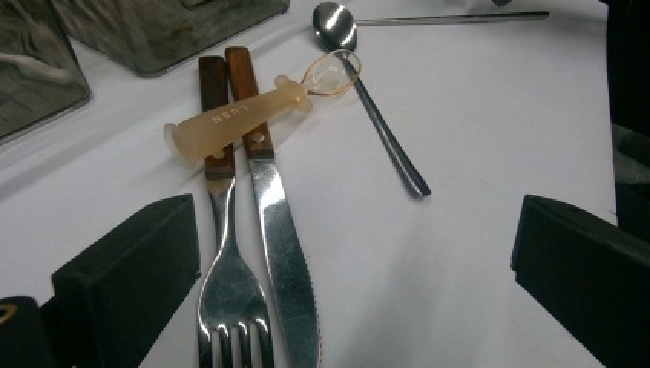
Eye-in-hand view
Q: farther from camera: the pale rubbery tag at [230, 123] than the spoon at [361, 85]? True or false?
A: False
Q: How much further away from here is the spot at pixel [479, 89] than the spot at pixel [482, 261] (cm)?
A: 9.7
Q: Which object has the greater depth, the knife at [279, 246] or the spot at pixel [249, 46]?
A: spot at pixel [249, 46]
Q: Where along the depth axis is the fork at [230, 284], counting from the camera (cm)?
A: 12.4
